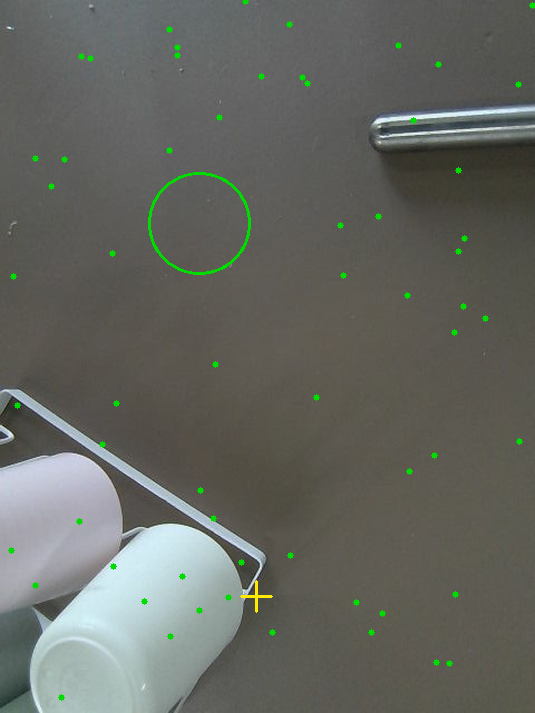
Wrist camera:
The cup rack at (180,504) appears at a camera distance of 36.4 cm.
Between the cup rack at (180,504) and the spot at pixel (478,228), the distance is 27.8 cm.
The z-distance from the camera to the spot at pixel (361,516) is 34.7 cm.
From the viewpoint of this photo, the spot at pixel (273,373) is 36.4 cm away.
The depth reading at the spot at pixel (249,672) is 35.2 cm.
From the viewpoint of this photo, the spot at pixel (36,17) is 41.6 cm away.
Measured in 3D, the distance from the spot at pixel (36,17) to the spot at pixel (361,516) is 46.2 cm.
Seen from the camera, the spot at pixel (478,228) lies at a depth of 34.8 cm.
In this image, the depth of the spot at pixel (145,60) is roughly 39.7 cm.
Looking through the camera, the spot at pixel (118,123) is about 39.7 cm away.
